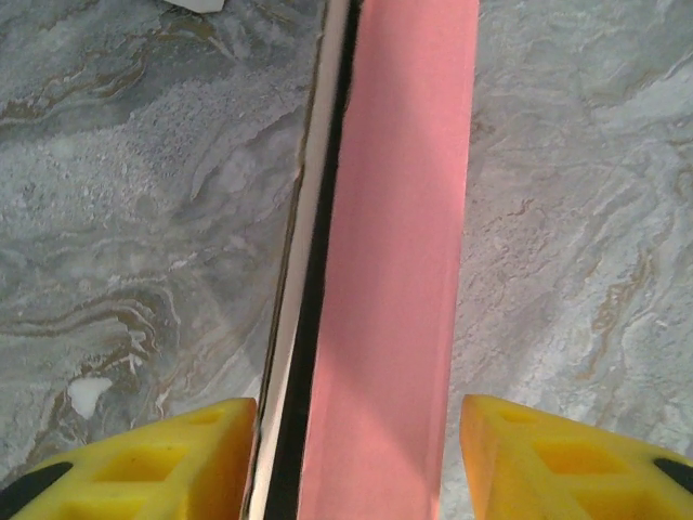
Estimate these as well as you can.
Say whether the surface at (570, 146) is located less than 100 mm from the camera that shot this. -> nope
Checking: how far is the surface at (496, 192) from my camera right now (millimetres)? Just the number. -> 221
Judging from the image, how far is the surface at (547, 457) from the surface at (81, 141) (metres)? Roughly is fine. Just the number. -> 0.25
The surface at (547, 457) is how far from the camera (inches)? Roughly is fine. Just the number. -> 3
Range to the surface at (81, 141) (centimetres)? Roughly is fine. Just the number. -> 22
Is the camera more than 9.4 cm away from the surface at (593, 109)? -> yep
